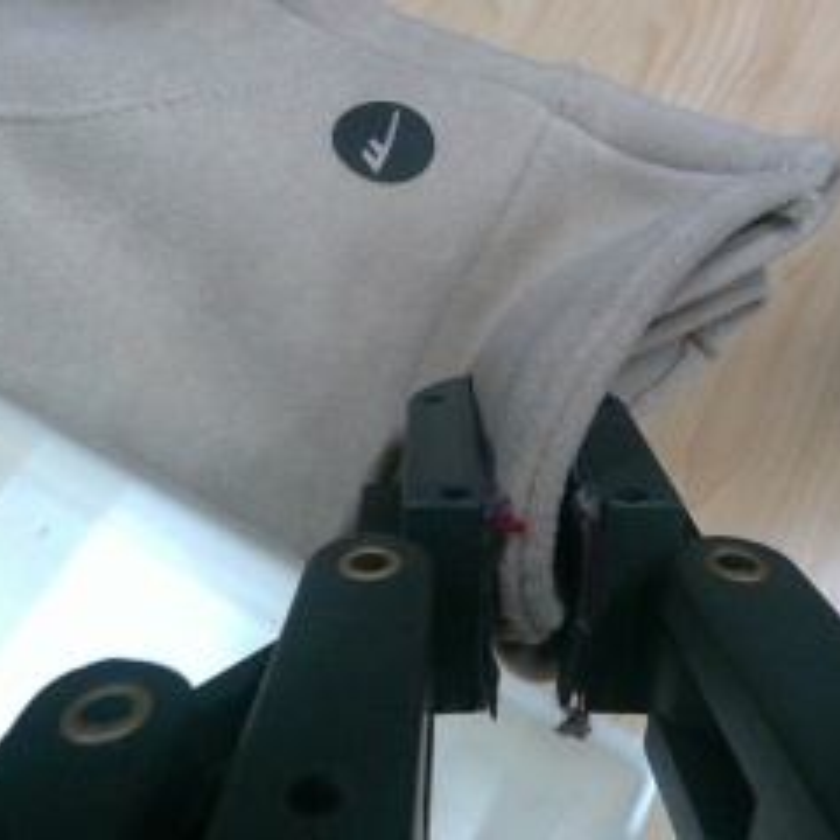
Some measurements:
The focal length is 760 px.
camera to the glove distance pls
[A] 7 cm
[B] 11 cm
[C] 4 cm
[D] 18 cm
D
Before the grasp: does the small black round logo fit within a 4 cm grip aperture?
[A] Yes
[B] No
A
